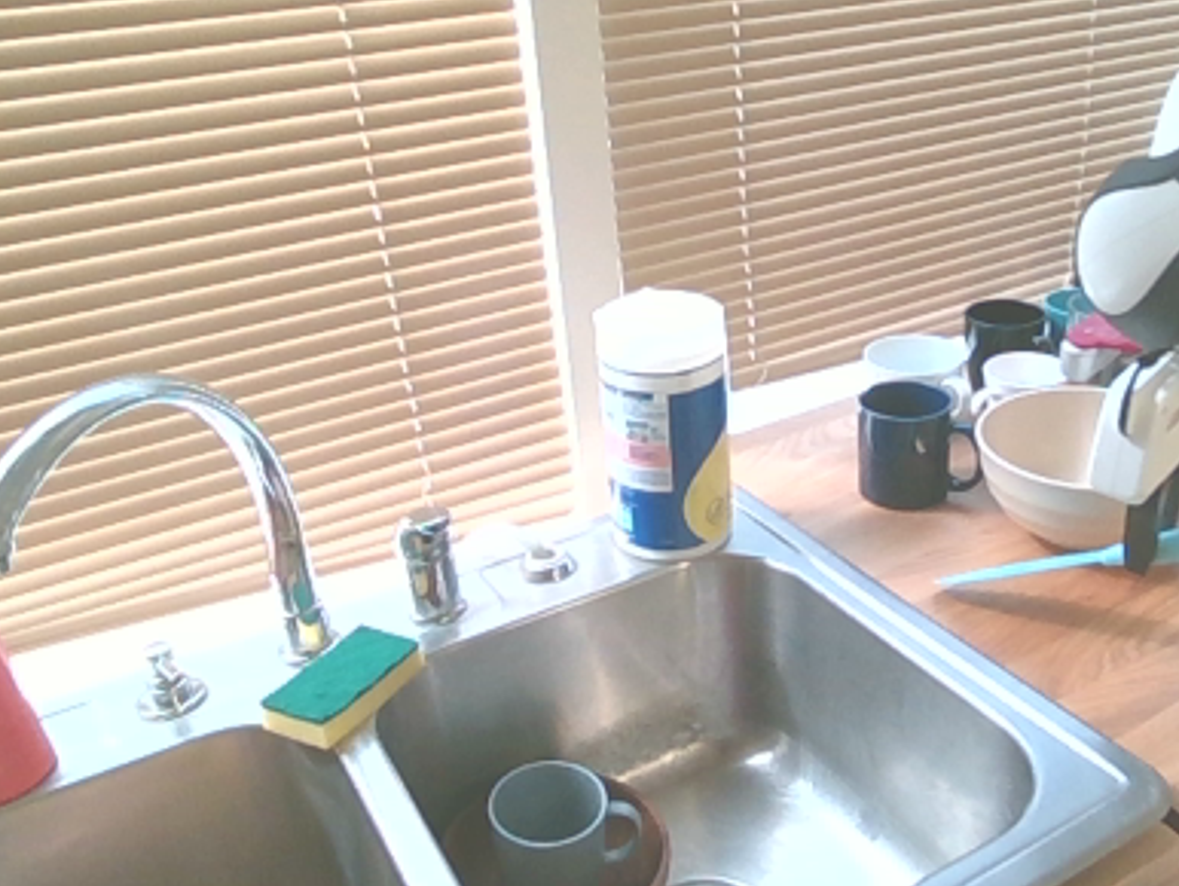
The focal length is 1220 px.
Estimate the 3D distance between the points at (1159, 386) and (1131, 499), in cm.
7.1
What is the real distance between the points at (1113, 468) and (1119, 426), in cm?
3.1
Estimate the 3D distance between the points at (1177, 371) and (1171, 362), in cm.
0.8
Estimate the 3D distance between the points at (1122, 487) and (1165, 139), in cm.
20.8
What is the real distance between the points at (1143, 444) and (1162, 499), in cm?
10.2
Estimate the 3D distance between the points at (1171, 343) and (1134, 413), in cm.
10.3
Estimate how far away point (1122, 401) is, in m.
0.715
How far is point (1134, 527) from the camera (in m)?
0.834
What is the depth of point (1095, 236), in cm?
63.7
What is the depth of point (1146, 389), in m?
0.726
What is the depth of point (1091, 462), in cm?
74.7
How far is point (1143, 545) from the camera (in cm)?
83.7
